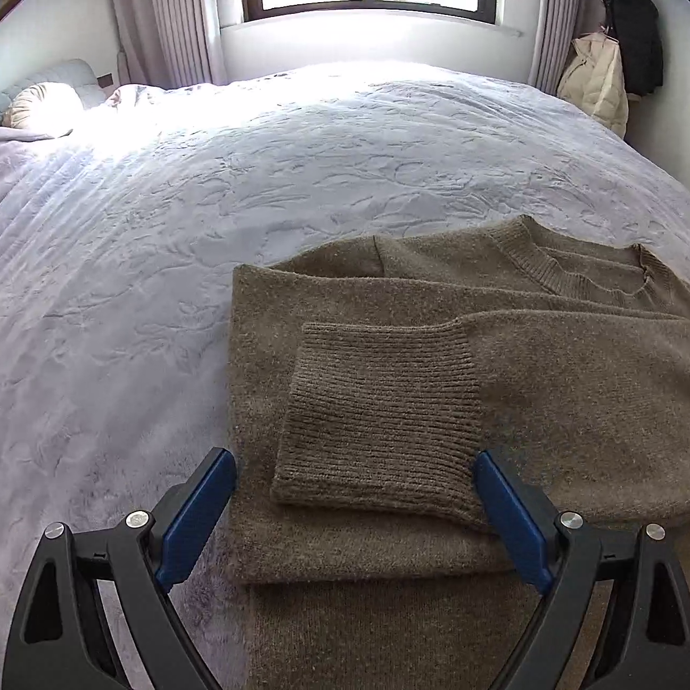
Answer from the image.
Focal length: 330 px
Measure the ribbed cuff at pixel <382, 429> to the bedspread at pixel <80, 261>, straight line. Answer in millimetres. 338 millimetres
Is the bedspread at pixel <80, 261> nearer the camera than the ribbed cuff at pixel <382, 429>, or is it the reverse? the ribbed cuff
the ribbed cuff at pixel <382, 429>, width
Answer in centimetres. 7.3 centimetres
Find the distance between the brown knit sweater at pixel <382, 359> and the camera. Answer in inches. 5.3 inches
